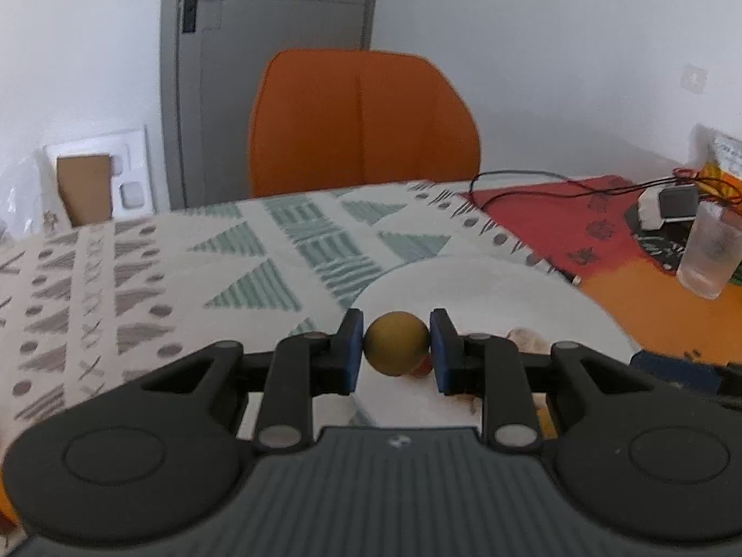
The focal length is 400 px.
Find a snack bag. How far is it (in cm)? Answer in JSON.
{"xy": [738, 170], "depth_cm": 52.6}
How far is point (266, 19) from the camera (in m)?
1.38
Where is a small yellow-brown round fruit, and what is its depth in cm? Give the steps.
Pixel: (396, 343)
Edges: (396, 311), (396, 377)
Size in the image = 377 - 311 = 66 px
Real size: about 2.3 cm
Distance from the camera = focal length * real size / size in the image = 400 * 2.3 / 66 = 13.9 cm
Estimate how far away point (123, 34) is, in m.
1.11
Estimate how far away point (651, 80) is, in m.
0.69
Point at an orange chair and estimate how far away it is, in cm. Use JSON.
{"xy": [362, 122], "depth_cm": 77.9}
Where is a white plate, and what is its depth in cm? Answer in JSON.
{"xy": [489, 289], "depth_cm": 32.0}
